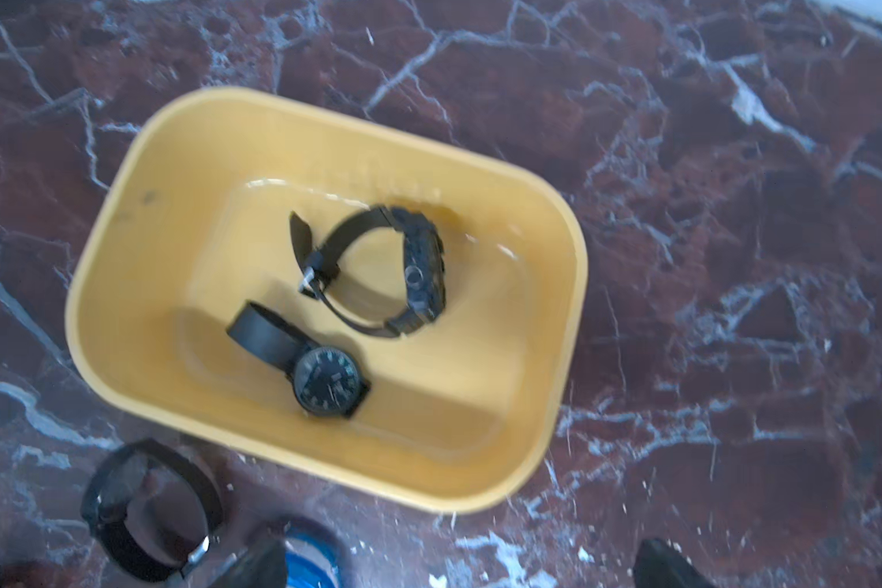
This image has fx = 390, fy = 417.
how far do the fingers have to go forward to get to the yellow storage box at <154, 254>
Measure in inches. approximately 6.3 in
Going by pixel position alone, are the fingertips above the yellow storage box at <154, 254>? no
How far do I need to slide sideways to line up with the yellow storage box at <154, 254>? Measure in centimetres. 17.9 cm to the left
